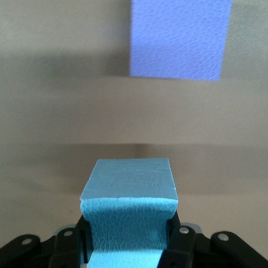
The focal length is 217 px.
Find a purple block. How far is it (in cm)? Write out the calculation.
Location: (181, 36)
Edge pixels: (131, 38), (225, 40)
Size in the image = sqrt((225 - 131)^2 + (40 - 38)^2) = 94 px
True size: about 5.5 cm
Depth = focal length * true size / size in the image = 217 * 5.5 / 94 = 12.7 cm
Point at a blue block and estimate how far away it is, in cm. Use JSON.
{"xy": [129, 195], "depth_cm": 12.8}
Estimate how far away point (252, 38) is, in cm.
17.6
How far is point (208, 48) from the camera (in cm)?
12.6
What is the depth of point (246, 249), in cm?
9.8
